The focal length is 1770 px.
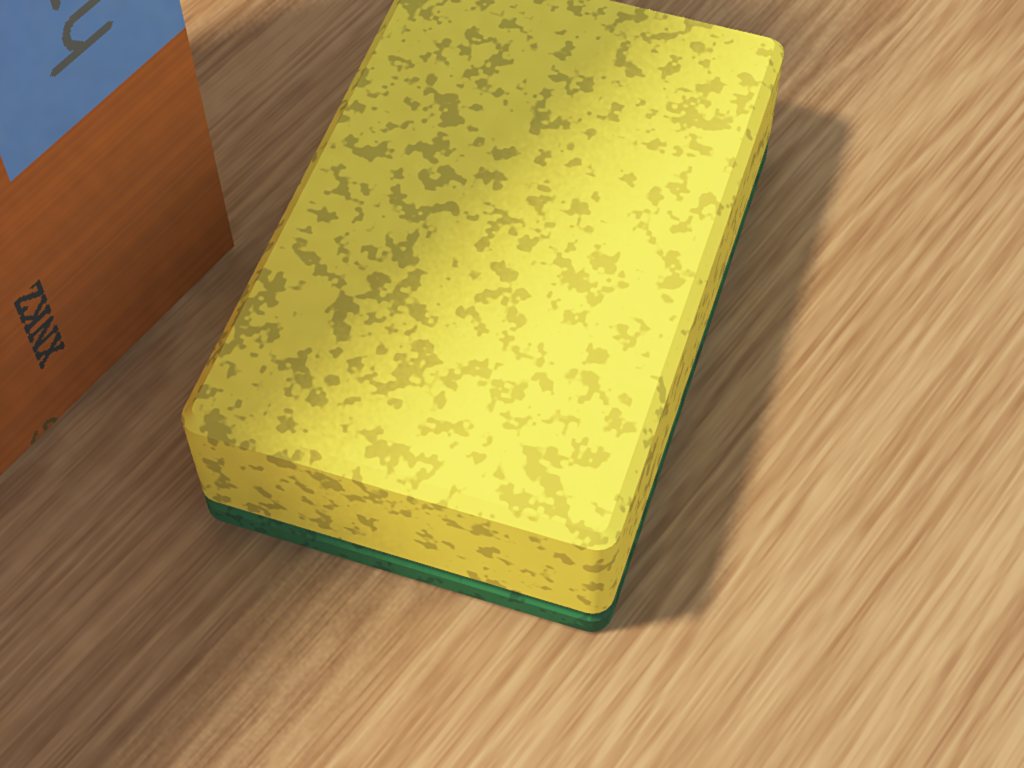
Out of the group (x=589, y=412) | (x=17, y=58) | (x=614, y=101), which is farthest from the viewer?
(x=614, y=101)

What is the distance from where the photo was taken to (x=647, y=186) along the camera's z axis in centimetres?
30.8

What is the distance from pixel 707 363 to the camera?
0.327m

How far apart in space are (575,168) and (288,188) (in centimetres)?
6.8

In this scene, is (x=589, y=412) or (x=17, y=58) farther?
(x=589, y=412)

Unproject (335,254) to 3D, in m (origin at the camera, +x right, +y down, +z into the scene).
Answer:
(-0.030, -0.022, 0.301)

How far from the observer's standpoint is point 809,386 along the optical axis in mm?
324

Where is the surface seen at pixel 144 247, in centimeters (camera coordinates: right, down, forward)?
(-6.5, -2.4, 31.5)

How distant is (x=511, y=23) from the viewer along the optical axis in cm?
33.0

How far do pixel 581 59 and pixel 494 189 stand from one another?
34mm

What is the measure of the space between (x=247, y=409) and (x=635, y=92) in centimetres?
9.3

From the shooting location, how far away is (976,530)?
308 millimetres

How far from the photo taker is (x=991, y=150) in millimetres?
355

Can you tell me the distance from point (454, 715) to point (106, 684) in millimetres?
58

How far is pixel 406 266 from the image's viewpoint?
0.299m

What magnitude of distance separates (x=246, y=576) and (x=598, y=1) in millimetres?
125

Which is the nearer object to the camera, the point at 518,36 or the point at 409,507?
the point at 409,507

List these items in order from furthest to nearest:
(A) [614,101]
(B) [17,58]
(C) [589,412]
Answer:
1. (A) [614,101]
2. (C) [589,412]
3. (B) [17,58]

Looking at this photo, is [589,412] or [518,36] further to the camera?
[518,36]

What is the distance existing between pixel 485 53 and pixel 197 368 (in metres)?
0.078

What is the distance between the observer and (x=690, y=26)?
32.9cm

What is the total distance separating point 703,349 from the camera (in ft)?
1.078

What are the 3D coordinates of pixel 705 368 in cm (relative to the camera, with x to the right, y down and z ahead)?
(3.6, -0.3, 32.6)
